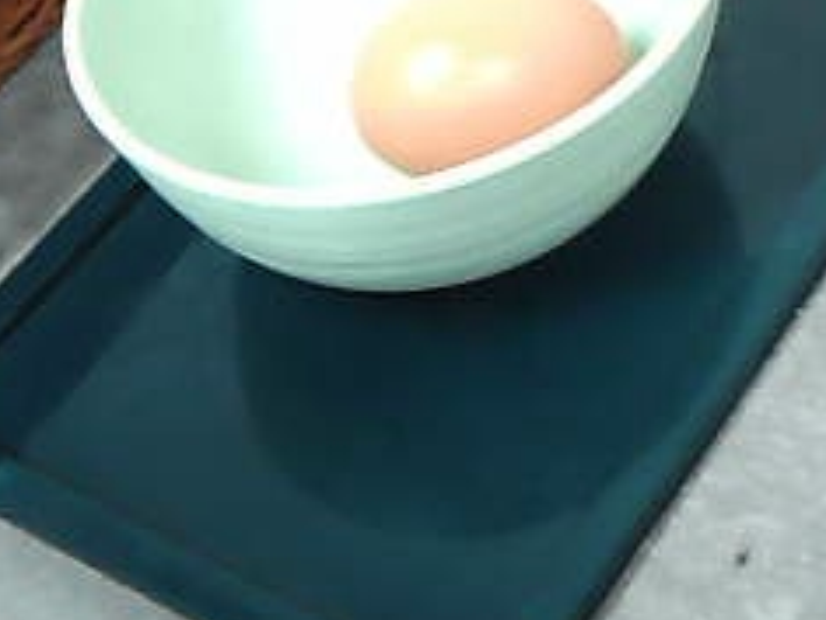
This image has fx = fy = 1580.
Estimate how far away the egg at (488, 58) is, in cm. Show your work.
Physical size ≈ 5.4 cm
Opposite edges: (357, 124), (595, 5)
Size in pixels = √((595 - 357)² + (124 - 5)²) = 266 px
Distance = focal length · physical size / size in pixels = 1580 · 5.4 / 266 = 32.1 cm
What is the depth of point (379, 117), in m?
0.321
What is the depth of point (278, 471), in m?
0.321
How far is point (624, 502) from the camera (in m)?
0.299
